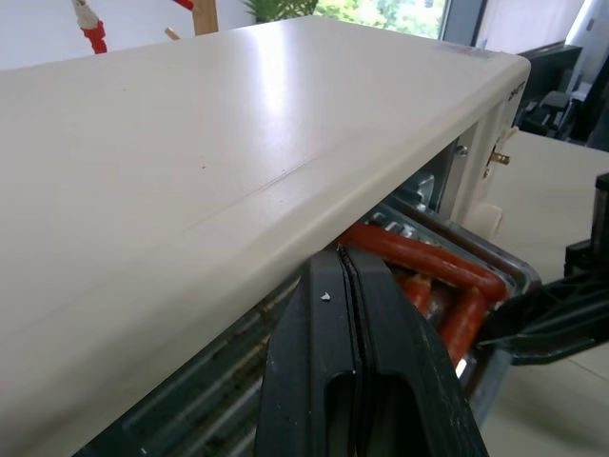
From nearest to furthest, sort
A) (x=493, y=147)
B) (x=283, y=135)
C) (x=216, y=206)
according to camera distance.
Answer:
(x=216, y=206)
(x=283, y=135)
(x=493, y=147)

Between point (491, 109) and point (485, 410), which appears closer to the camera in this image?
point (485, 410)

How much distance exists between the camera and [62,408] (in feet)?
0.21

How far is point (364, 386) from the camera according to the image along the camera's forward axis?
61 mm

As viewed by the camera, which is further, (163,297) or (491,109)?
(491,109)

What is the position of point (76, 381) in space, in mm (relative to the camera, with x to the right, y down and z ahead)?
(-39, 26, 64)

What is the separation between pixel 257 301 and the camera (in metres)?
0.09

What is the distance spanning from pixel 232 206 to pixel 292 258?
21 mm

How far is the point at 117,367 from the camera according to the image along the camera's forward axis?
68mm

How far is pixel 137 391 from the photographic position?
7.0 centimetres

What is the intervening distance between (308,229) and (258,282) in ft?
0.06

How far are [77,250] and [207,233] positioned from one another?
0.100 ft

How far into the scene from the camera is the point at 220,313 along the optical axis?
0.261ft

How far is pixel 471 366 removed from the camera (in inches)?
6.79

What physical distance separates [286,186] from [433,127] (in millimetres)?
70

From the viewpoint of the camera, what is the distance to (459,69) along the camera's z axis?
0.20m

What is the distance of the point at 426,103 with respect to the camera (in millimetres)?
159

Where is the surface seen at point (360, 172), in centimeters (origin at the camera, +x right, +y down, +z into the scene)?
(1.6, -1.7, 11.3)

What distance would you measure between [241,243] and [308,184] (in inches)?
1.23

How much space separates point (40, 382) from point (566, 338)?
0.618 feet

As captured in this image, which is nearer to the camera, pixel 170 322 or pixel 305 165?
pixel 170 322

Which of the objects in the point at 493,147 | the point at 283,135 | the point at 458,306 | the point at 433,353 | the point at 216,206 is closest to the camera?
the point at 433,353

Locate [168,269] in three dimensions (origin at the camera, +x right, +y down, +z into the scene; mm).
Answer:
(-29, 9, 79)
